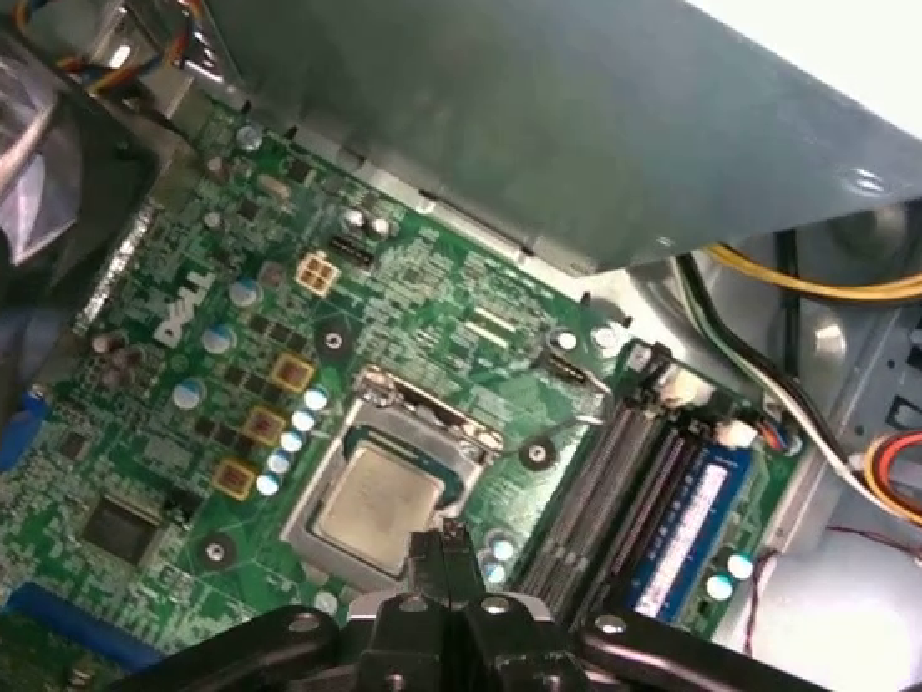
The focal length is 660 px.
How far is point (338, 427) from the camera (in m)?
0.21
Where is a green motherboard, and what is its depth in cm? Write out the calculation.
Pixel: (219, 473)
Endpoints: (74, 336), (508, 583)
Size in pixels = sqrt((508 - 74)^2 + (583 - 336)^2) = 499 px
Real size: about 15.7 cm
Depth = focal length * real size / size in pixels = 660 * 15.7 / 499 = 20.8 cm
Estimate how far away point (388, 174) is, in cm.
22.6
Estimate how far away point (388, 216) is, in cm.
21.6
